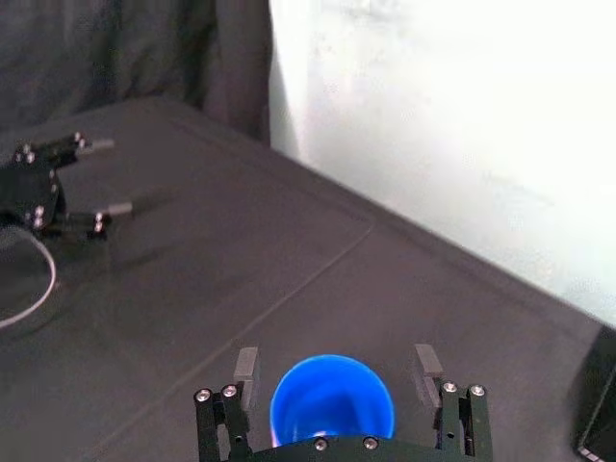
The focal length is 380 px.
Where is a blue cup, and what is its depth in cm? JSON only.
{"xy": [330, 395], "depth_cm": 23.7}
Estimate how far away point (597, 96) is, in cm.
50.0
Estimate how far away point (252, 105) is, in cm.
80.6
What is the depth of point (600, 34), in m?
0.471
